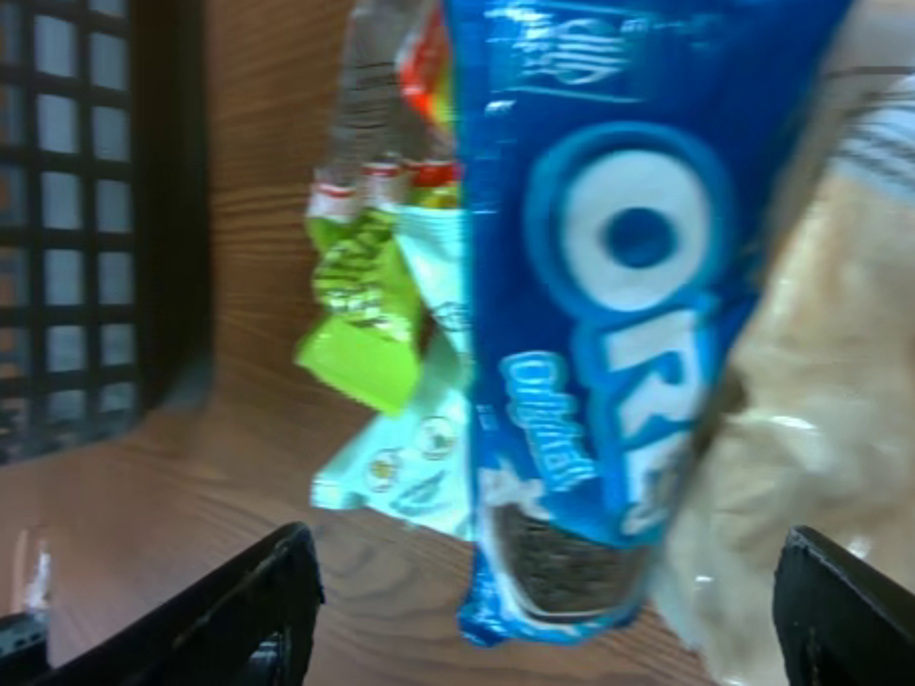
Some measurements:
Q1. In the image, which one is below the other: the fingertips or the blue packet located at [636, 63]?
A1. In the image, the fingertips are below the blue packet located at [636, 63].

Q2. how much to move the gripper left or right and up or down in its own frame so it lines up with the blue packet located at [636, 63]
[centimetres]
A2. It's 1.1 centimetres to the right and 6.7 centimetres up.

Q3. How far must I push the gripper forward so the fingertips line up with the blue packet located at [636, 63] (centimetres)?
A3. Estimated 1.3 centimetres.

